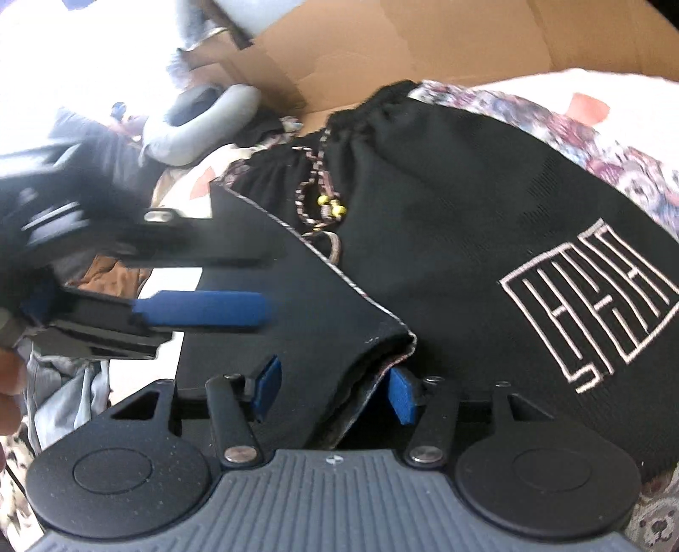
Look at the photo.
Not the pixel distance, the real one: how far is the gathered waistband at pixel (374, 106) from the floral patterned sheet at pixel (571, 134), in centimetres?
about 23.8 centimetres
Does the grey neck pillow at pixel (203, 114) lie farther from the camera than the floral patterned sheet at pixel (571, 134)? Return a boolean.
true
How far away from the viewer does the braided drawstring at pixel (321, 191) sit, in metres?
about 0.308 metres
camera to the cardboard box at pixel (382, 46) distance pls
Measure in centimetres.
about 36.5 centimetres
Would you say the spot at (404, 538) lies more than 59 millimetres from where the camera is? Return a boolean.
false
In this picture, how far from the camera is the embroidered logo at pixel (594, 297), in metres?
about 0.119 metres
